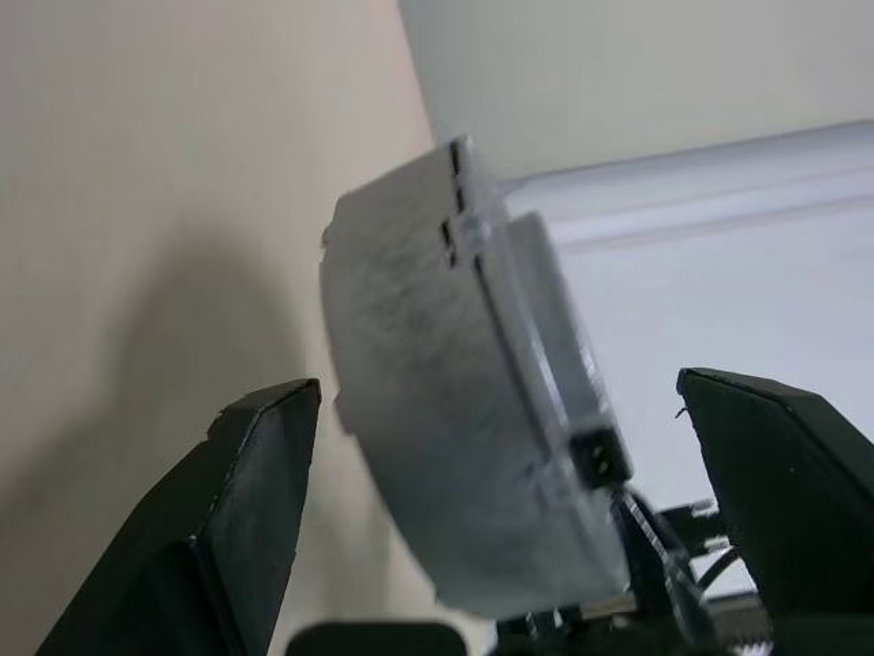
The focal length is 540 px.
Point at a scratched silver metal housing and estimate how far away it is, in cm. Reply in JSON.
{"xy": [469, 376], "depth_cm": 8.9}
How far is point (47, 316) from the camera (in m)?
0.096
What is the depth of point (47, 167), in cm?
9.9
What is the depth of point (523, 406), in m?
0.086
